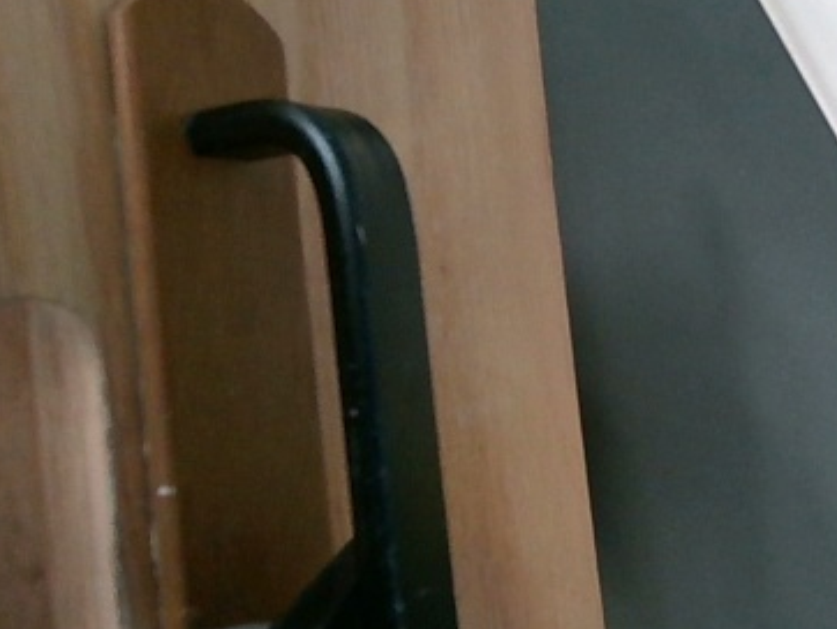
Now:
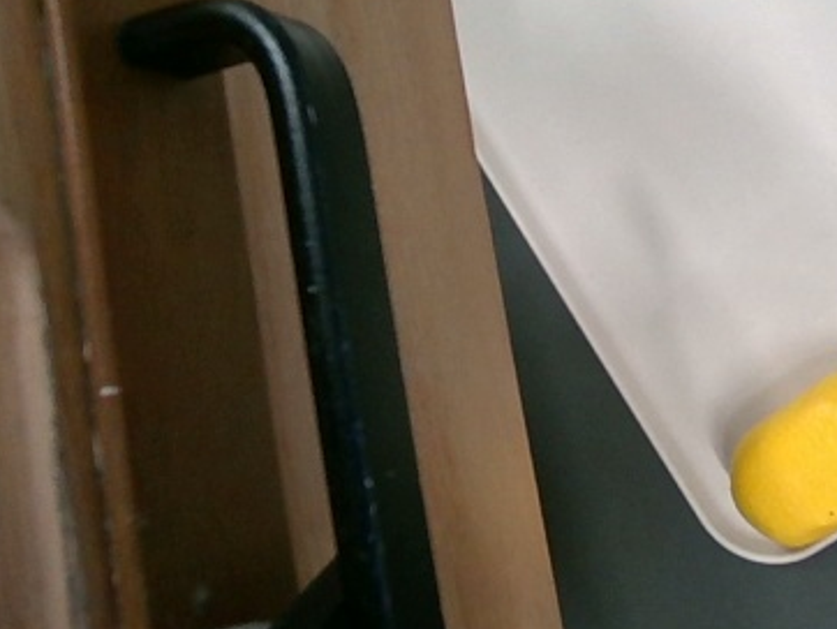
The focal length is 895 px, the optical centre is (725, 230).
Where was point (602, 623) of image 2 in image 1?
out of view
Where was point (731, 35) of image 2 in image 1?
out of view
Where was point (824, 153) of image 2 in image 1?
out of view
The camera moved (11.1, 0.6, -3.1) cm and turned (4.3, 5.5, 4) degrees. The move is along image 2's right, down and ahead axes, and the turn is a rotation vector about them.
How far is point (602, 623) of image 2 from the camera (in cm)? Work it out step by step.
Match in image 1: out of view, so can't triangulate
Depth ~ 39.9 cm
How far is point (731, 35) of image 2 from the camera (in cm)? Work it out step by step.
Match in image 1: out of view, so can't triangulate
Depth ~ 38.3 cm
